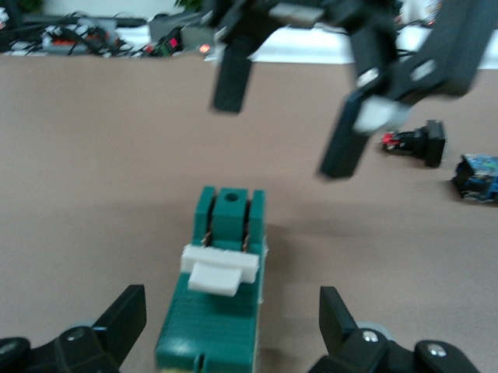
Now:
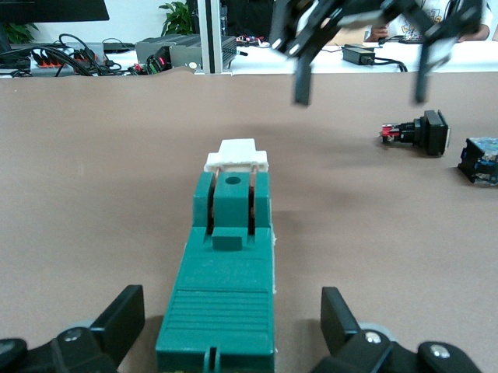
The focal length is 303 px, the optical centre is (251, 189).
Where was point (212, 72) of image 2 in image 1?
hidden
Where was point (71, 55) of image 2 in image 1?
[84, 35]
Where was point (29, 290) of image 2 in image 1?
[49, 282]
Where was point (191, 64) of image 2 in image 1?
[202, 48]
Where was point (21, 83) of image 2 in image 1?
[35, 62]
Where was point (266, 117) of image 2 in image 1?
[272, 114]
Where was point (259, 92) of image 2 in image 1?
[268, 83]
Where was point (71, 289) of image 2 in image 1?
[85, 284]
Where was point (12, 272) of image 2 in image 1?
[33, 264]
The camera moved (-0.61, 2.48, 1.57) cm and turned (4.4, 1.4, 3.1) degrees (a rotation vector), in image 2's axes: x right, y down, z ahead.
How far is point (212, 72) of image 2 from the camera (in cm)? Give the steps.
Same point in image 1: hidden, so can't triangulate
Estimated depth ≈ 62.6 cm
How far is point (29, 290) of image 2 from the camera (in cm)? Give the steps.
Same point in image 1: (49, 282)
Lens distortion: small
Without the rotation = (49, 282) rotated by (-4.4, -1.4, -3.1) degrees = (38, 322)
Shift in y = 322 − 290 = 32 px
Pixels from centre = 322 − 189 = 133 px
Depth = (focal length × move down − pixels from centre × move ahead) / shift = (303 × 2.48 − 133 × 1.57) / 32 = (751.44 − 208.81) / 32 = 542.63 / 32 = 17.0 cm
